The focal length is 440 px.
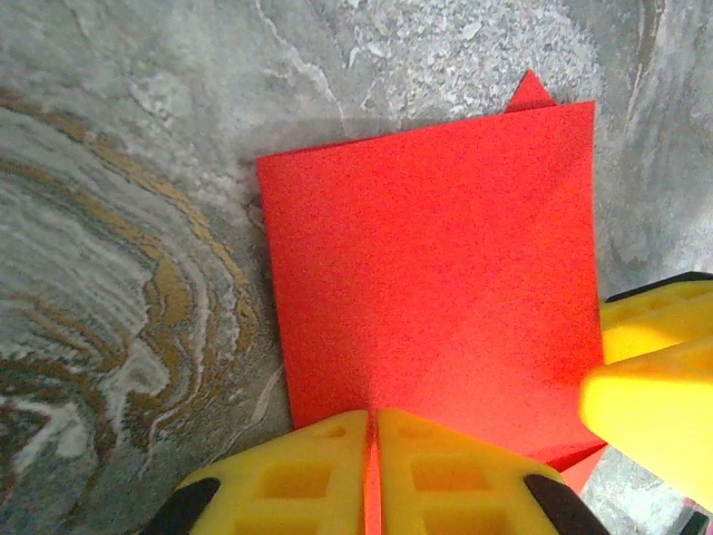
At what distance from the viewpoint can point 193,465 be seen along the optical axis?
71mm

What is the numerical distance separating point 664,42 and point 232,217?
6.32 inches

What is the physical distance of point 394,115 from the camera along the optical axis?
0.081 m

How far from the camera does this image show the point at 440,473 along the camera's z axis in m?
0.071

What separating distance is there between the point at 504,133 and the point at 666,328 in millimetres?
84

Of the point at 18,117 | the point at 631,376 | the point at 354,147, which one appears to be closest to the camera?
the point at 18,117

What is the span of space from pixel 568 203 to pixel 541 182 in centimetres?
1.4

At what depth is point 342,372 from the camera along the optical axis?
84 millimetres

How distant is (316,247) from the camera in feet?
0.245

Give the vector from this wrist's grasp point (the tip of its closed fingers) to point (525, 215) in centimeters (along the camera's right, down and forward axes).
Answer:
(3.9, -4.8, 1.5)

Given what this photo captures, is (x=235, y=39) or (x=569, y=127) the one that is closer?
(x=235, y=39)

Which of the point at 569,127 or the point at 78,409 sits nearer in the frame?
the point at 78,409

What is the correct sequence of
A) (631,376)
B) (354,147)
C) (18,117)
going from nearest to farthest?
(18,117)
(354,147)
(631,376)

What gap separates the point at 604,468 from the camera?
0.203 m

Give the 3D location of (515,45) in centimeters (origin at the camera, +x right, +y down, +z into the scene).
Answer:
(3.5, -5.0, 9.8)

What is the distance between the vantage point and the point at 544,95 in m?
0.108

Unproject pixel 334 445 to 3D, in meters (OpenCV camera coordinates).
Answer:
(-0.005, 0.030, 0.073)

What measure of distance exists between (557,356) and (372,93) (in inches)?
3.60

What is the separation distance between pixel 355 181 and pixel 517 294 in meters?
0.058

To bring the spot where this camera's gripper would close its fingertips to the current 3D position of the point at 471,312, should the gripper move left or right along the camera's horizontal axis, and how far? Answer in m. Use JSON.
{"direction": "right", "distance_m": 0.024}

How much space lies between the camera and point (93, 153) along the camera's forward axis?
0.053 m

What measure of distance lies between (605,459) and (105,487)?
213mm

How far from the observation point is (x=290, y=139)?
6.9 cm

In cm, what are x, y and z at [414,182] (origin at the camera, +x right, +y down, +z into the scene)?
(1.0, -1.7, 8.5)

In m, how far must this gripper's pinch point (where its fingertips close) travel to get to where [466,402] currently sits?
0.028

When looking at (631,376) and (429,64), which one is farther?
(631,376)

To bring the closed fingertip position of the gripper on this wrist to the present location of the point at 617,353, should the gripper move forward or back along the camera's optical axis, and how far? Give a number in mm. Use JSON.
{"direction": "forward", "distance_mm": 41}
